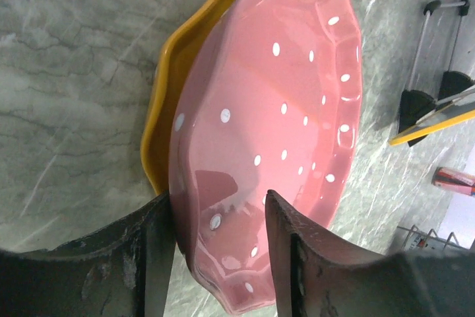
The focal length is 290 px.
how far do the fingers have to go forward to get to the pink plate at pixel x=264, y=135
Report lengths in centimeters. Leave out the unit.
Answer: 3.7
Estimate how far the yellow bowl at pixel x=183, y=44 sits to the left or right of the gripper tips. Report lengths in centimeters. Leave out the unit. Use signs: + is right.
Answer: -1.7
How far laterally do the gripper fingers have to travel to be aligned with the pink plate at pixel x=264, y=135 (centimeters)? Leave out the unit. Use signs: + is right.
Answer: 2.4
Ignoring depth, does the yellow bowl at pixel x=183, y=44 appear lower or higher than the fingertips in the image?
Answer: higher
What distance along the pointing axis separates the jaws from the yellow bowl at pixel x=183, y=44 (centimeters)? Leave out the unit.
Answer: 3.9
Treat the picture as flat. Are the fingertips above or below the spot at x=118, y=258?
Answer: above
